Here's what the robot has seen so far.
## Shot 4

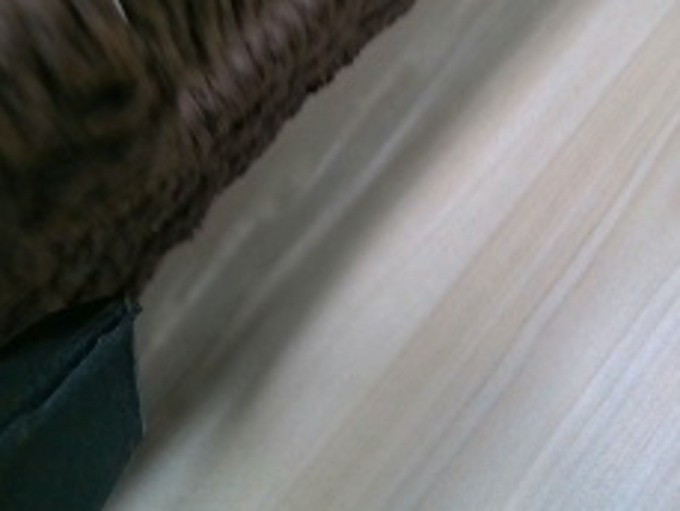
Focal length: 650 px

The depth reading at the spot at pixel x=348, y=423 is 0.158m.
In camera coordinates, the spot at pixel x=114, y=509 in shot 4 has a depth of 0.149m.
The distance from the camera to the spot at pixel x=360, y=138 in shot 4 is 0.168m.
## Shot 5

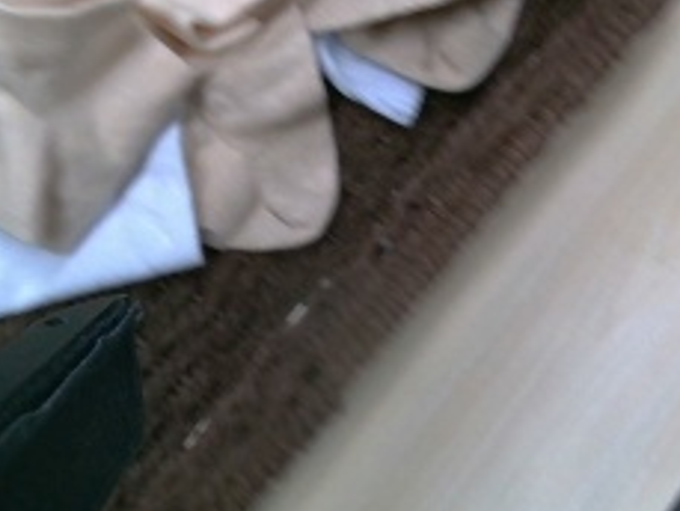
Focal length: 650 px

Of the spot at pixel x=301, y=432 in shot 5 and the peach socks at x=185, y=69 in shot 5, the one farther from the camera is the peach socks at x=185, y=69 in shot 5.
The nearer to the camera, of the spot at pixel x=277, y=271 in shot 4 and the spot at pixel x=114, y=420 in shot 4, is the spot at pixel x=114, y=420 in shot 4.
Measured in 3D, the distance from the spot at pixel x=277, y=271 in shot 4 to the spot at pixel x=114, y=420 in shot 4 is 0.078m.
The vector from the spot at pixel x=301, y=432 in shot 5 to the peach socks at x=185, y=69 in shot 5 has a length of 0.139m.
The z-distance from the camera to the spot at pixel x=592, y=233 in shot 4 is 0.172m.
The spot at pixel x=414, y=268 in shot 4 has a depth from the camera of 0.165m.
